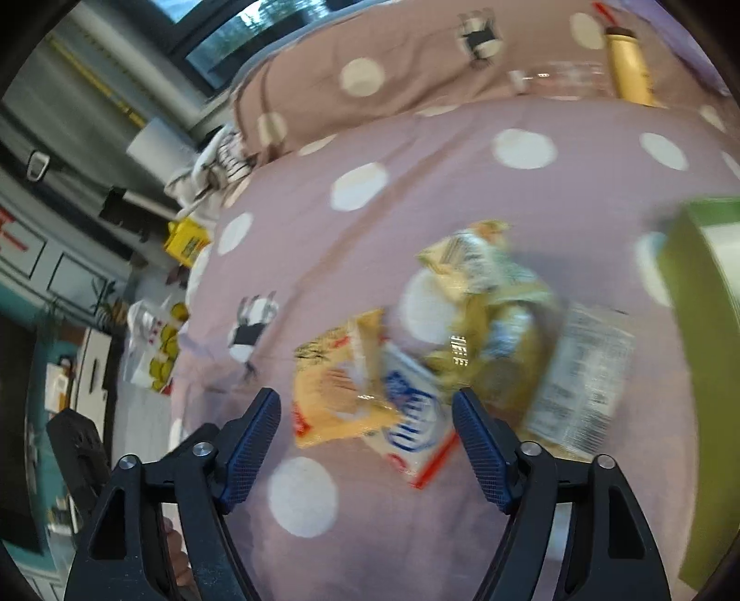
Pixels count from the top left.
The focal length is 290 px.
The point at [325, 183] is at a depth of 332mm.
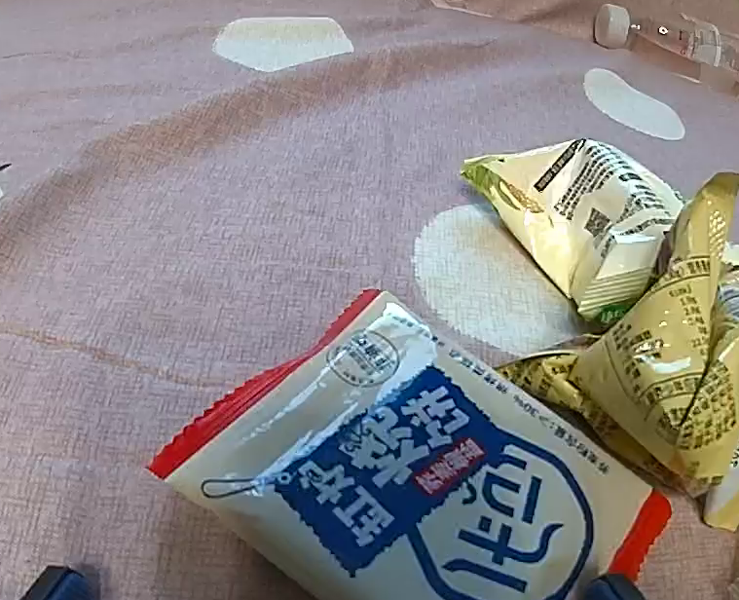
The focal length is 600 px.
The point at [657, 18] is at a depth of 439mm.
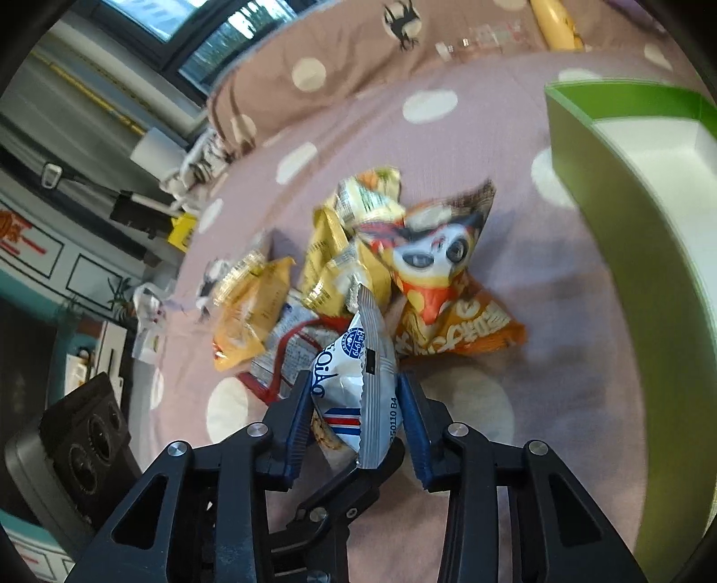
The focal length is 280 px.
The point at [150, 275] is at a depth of 1917mm.
